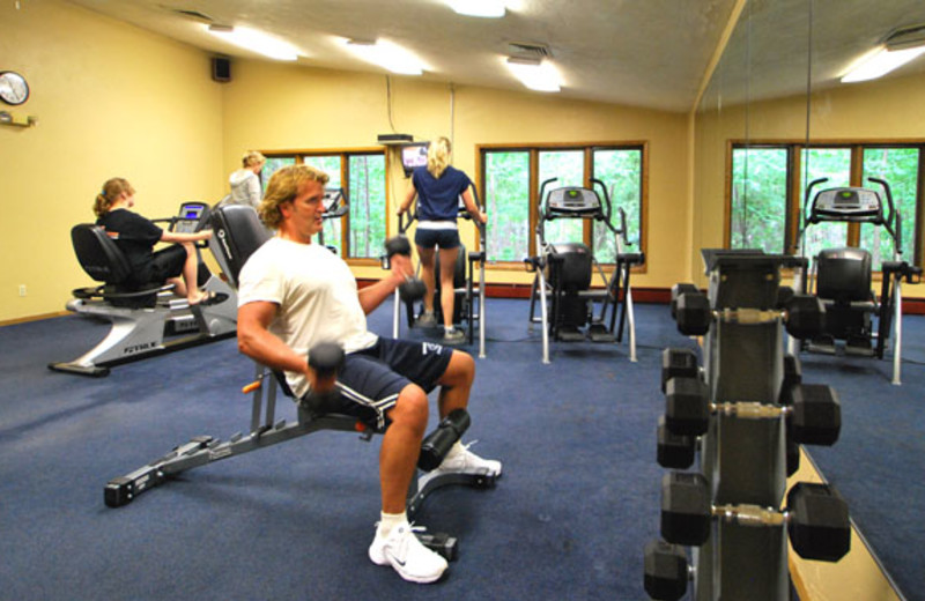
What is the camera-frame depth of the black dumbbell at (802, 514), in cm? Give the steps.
Edge pixels: (662, 506), (850, 525)
Physical span across the line of sight ≈ 33.5 cm
Span in pixels = √((850 − 662)² + (525 − 506)²) = 189 px
Focal length ≈ 640 px
Distance from the camera = focal length × physical span ÷ span in pixels = 640 × 33.5 ÷ 189 = 113.4 cm
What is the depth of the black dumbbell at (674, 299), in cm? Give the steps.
Edge pixels: (696, 285), (670, 313)
Physical span across the line of sight ≈ 8.3 cm
Span in pixels = √((696 − 670)² + (313 − 285)²) = 38 px
Distance from the camera = focal length × physical span ÷ span in pixels = 640 × 8.3 ÷ 38 = 139.8 cm
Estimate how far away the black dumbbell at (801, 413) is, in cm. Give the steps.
Edge pixels: (665, 407), (841, 415)
Physical span across the line of sight ≈ 32.2 cm
Span in pixels = √((841 − 665)² + (415 − 407)²) = 176 px
Distance from the camera = focal length × physical span ÷ span in pixels = 640 × 32.2 ÷ 176 = 117.1 cm
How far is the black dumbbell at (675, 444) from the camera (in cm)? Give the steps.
Edge pixels: (663, 417), (663, 467)
Physical span across the line of sight ≈ 10.3 cm
Span in pixels = 467 − 417 = 50 px
Distance from the camera = focal length × physical span ÷ span in pixels = 640 × 10.3 ÷ 50 = 131.8 cm
